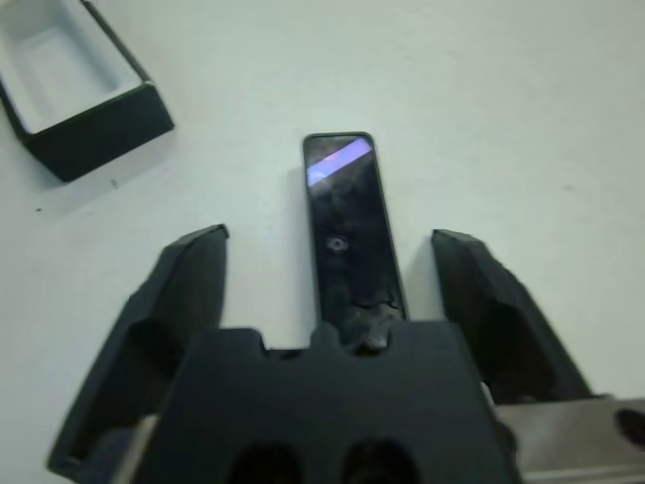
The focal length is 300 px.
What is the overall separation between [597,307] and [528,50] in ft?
0.388

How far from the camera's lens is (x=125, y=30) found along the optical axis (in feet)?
0.418

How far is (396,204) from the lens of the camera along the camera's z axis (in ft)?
0.333

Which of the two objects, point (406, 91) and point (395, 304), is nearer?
point (395, 304)

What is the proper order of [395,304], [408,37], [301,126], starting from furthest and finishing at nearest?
[408,37] → [301,126] → [395,304]

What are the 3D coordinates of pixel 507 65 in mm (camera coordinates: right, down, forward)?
(77, -85, 130)

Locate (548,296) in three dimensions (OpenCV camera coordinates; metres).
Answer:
(0.067, 0.012, 0.092)

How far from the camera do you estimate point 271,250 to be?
0.311ft

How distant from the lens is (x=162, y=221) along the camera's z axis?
0.315ft

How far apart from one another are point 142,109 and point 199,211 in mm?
41

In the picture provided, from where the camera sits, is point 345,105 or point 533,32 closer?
point 345,105

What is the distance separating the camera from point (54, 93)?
0.368 ft

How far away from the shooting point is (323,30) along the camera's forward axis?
5.14 inches

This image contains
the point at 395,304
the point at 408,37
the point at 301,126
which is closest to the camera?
the point at 395,304

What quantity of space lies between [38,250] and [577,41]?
238mm

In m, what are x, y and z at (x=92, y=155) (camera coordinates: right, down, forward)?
(-0.081, -0.035, 0.100)

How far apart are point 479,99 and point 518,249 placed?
0.216 ft

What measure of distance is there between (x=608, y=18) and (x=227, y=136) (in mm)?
204

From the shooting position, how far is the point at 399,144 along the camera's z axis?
0.360 feet

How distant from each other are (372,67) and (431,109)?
0.031 metres

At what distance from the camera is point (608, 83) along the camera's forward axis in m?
0.129

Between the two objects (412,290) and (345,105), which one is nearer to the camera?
(412,290)

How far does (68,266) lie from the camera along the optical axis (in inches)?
3.53
